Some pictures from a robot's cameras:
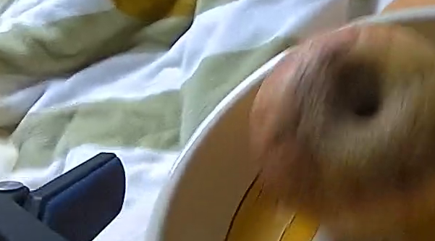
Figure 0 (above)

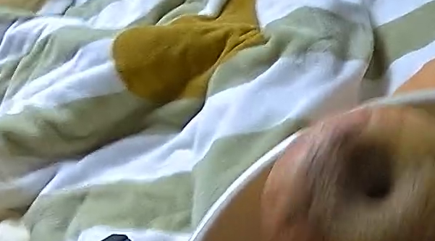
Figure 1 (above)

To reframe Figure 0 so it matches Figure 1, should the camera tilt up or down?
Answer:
up
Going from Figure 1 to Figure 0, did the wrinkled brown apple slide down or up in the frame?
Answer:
up
